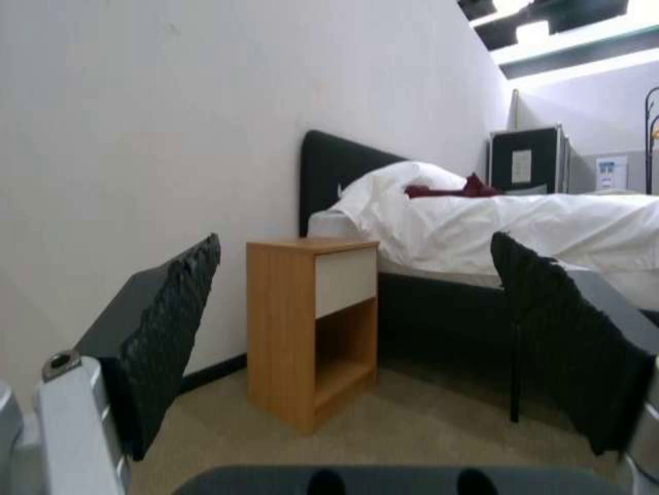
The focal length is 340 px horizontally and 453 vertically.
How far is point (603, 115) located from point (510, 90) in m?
1.194

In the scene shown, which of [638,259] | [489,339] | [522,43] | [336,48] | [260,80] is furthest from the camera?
[522,43]

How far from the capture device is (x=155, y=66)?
3.657 feet

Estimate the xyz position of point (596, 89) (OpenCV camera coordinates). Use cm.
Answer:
(354.1, -159.6, 442.0)

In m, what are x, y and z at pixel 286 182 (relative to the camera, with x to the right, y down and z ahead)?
(-0.206, -0.239, 1.607)

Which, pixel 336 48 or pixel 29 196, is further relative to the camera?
pixel 336 48

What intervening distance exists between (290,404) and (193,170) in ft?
2.371

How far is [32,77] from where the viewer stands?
88.3cm

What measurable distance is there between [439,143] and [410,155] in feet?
2.037

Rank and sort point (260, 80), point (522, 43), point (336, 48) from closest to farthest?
point (260, 80)
point (336, 48)
point (522, 43)

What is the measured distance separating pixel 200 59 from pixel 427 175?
1.045 metres

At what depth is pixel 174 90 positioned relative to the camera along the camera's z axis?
117.1 centimetres

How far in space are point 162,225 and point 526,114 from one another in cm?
542.4

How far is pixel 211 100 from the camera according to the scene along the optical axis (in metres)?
1.280

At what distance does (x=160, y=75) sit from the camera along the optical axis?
44.53 inches

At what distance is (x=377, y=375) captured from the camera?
1.385 m

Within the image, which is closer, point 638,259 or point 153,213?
point 638,259

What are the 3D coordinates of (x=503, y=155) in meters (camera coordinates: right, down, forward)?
(2.095, -0.845, 4.022)

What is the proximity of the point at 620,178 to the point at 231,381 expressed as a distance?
4.369m

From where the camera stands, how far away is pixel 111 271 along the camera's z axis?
104.5 cm

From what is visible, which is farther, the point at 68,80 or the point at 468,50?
the point at 468,50

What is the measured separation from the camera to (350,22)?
190.5 cm

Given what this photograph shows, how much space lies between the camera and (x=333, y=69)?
1.820m
